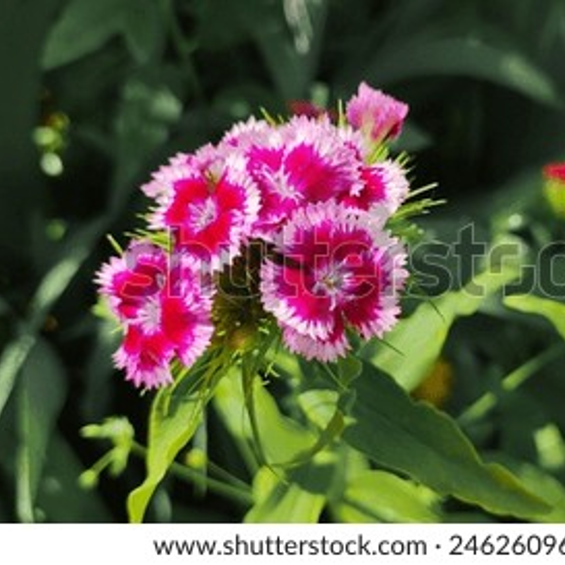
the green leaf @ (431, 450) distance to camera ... 362 mm
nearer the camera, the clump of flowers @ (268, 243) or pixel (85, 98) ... the clump of flowers @ (268, 243)
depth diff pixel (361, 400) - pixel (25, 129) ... -139 mm
